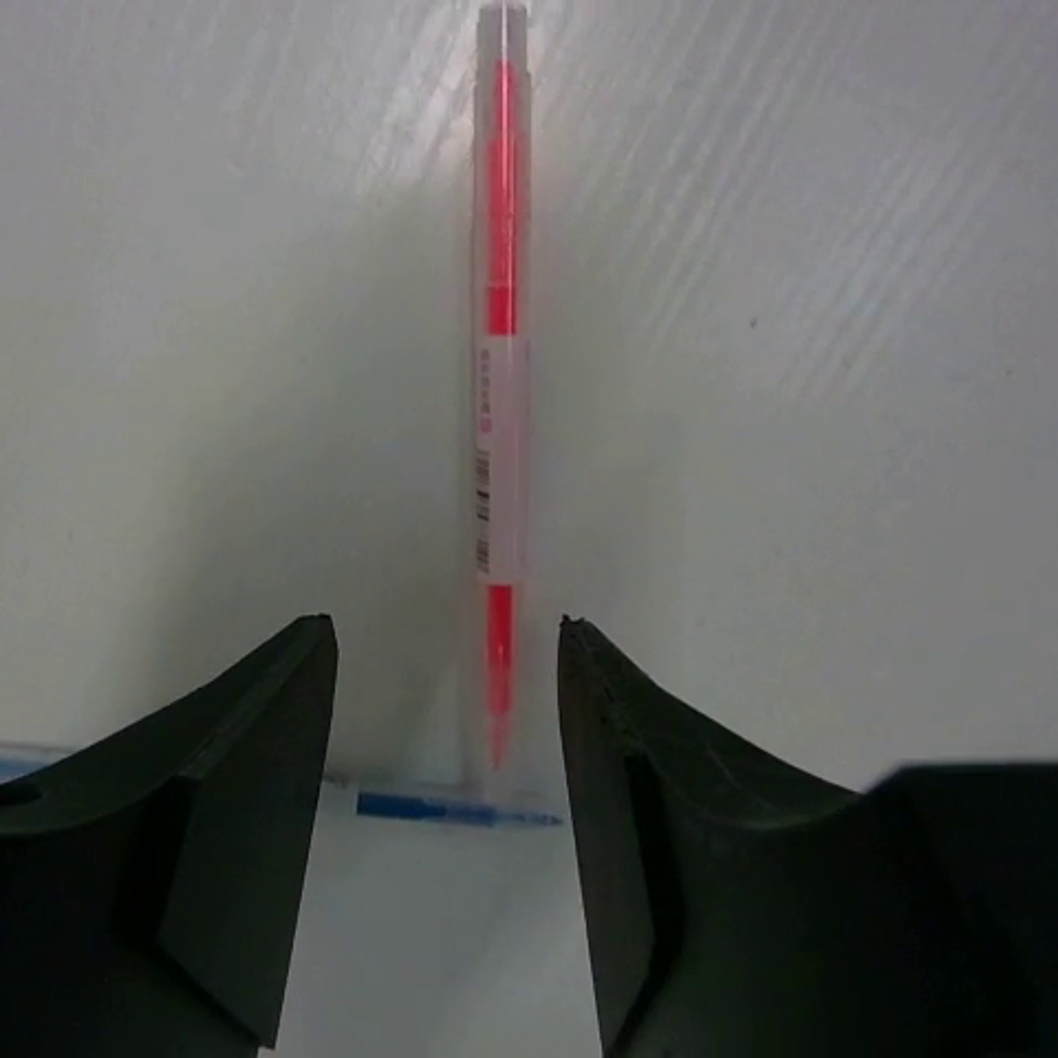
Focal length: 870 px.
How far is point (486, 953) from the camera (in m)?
0.21
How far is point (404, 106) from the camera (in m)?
0.15
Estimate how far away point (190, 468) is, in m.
0.17
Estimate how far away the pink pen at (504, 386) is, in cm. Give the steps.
Physical size ≈ 1.0 cm
Endpoints: (475, 386), (528, 386)
Size in the image = 528 - 475 = 53 px
Distance = focal length × physical size / size in the image = 870 × 1.0 / 53 = 16.4 cm
